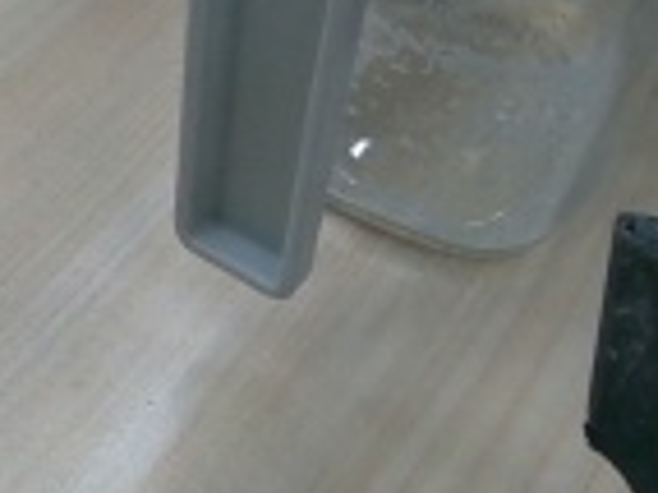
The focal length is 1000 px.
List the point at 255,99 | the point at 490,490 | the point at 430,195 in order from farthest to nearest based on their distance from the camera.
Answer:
the point at 430,195
the point at 490,490
the point at 255,99

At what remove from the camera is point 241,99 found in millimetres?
136

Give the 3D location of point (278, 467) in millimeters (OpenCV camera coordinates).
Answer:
(-8, 35, 160)

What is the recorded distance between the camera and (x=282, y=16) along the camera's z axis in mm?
125

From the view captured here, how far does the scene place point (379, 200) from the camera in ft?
0.631

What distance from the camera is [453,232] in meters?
0.189

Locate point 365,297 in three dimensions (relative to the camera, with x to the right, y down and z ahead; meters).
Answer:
(0.006, 0.009, 0.184)

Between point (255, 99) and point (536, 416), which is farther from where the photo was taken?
point (536, 416)

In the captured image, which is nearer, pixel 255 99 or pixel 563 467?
pixel 255 99

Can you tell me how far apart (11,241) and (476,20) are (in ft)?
0.298

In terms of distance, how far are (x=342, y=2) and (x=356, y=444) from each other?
7.6 centimetres

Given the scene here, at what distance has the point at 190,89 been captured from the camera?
13.5cm

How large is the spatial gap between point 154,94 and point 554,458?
106mm

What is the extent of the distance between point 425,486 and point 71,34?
12.5cm

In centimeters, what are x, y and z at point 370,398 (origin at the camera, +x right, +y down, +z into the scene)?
(0.6, 2.5, 17.1)

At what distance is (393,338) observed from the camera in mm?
179

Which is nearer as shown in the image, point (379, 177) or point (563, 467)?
point (563, 467)

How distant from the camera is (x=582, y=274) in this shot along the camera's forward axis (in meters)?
0.193

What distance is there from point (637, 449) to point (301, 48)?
2.38 inches

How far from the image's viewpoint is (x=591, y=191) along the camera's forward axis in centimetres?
20.7

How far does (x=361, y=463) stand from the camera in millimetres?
163

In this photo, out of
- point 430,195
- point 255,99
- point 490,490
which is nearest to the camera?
point 255,99
